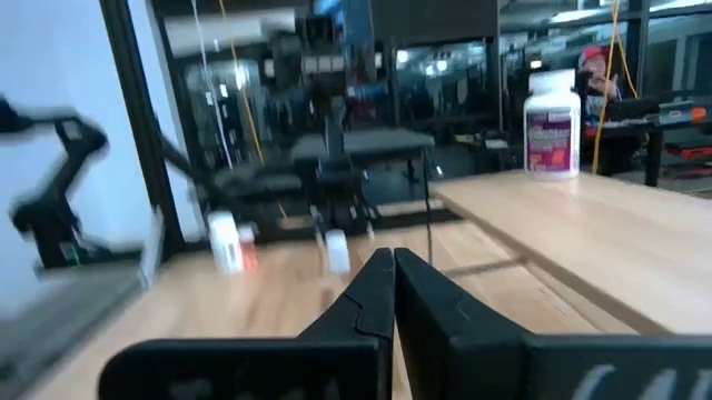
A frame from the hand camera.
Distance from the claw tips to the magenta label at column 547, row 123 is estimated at 406 millimeters.
